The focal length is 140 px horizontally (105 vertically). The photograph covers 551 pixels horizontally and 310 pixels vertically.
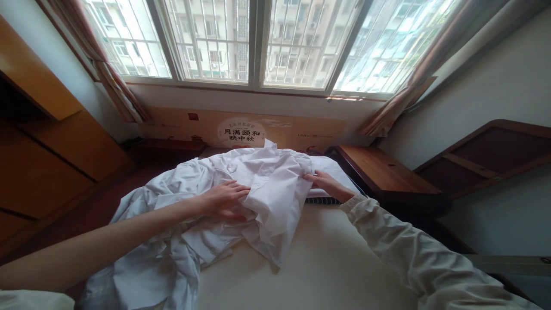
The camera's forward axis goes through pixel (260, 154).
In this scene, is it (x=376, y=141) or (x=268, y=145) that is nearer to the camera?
(x=268, y=145)

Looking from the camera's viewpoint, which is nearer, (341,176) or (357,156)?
(341,176)

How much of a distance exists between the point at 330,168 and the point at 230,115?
3.770 ft

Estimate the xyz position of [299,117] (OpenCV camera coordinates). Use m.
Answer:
(0.421, -0.529, 1.452)

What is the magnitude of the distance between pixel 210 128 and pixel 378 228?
1.568 m

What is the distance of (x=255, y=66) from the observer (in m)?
1.095

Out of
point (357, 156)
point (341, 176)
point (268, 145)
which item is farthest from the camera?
point (357, 156)

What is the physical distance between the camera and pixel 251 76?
3.739 ft

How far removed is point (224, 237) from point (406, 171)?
151.7 cm

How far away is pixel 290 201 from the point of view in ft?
1.249

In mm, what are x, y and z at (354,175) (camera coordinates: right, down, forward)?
(746, 213, 1066)

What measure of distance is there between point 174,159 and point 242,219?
1.337 meters

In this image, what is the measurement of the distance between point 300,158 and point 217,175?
0.330 metres

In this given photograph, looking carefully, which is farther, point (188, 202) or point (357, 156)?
point (357, 156)

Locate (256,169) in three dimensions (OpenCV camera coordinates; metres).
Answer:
(-0.014, 0.079, 0.563)

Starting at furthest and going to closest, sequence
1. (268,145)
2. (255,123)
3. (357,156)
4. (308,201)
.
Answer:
(255,123), (357,156), (268,145), (308,201)

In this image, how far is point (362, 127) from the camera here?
136.7 cm

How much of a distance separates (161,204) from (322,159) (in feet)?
2.198

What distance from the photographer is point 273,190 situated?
0.398 metres

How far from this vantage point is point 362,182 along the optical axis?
1.002 meters

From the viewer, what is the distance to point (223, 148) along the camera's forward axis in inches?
67.25

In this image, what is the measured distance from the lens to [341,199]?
0.380 meters

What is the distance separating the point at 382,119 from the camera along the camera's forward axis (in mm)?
1278
